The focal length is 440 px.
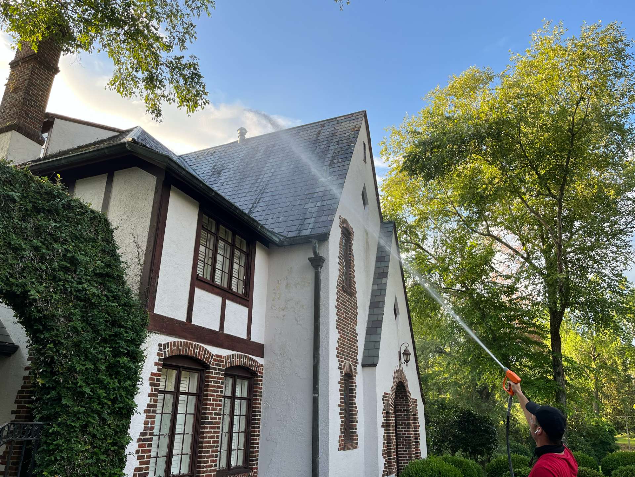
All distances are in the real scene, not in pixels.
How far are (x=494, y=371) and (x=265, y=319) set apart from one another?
444 inches

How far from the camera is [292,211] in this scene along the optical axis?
11.2 metres

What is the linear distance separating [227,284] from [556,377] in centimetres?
1304

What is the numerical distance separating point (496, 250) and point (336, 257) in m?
12.1

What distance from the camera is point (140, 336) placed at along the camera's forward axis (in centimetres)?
615

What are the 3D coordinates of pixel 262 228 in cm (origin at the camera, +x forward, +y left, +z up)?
(956, 120, 22)

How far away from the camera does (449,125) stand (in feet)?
54.5

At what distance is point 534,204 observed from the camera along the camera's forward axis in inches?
714

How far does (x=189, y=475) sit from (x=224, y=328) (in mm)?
2506

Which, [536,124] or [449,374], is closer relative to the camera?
[536,124]

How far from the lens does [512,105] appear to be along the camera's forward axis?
1579cm

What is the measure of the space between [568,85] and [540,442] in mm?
15678

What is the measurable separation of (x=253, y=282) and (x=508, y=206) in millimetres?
13906

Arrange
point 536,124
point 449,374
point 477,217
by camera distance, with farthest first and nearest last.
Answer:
point 449,374
point 477,217
point 536,124

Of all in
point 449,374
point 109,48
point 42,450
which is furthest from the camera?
point 449,374

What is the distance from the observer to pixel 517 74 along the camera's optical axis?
16672 mm

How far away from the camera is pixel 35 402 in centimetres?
602

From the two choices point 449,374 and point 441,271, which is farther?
point 449,374

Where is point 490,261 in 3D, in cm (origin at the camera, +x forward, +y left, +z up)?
(1833, -723, -96)

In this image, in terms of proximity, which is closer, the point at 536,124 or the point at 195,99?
the point at 195,99

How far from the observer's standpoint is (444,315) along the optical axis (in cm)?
2092

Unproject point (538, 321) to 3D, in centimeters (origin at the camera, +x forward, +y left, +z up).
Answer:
(1888, -951, -356)

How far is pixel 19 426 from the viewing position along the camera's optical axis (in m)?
5.25
